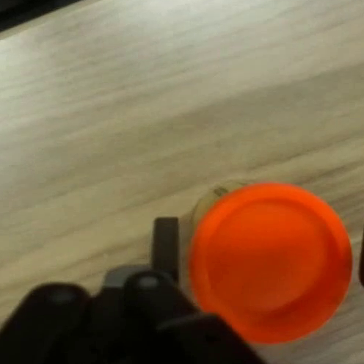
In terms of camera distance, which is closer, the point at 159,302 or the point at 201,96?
the point at 159,302

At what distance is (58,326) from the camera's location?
0.11m

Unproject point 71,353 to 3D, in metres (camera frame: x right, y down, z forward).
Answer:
(-0.022, 0.034, 0.108)

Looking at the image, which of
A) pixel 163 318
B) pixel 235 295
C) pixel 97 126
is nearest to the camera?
pixel 163 318

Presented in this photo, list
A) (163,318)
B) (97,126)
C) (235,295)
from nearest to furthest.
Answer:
(163,318) < (235,295) < (97,126)

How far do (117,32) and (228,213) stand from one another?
0.285ft

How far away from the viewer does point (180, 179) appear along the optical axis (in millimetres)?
215

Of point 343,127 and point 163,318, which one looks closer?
point 163,318

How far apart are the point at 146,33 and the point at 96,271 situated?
0.10 meters

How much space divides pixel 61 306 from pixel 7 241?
11.1 cm

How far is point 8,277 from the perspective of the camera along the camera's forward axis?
216 millimetres

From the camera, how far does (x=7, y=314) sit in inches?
8.58

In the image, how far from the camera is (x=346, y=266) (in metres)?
0.17

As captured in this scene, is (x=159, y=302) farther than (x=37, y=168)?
No

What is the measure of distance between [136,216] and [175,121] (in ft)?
0.14

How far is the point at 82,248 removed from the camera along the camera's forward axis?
21.6 cm

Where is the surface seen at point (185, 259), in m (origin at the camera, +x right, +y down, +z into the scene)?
(0.002, 0.031, 0.216)

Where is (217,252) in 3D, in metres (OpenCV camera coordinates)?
(0.011, 0.022, 0.167)

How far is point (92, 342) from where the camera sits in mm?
113

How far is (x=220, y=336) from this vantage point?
96mm

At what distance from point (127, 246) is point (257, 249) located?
0.221 ft

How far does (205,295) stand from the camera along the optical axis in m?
0.17
